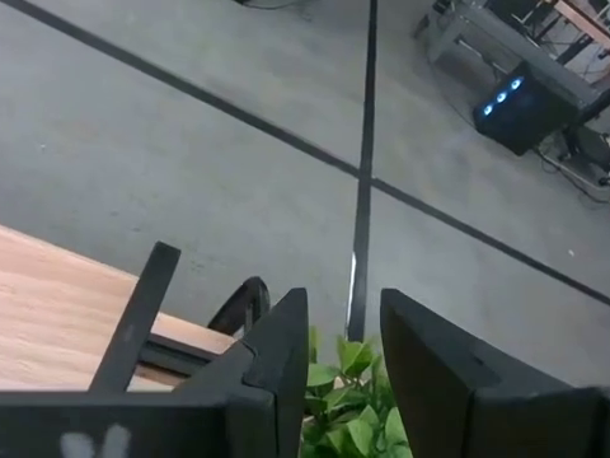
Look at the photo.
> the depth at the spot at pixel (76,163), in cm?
127.4 cm
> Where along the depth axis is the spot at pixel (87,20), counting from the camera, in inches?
63.4 in
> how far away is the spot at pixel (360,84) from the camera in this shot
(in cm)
239.8 cm
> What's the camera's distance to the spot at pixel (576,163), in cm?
326.0 cm
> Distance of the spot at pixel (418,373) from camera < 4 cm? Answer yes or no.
no
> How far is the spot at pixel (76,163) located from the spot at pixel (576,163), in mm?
3504 mm
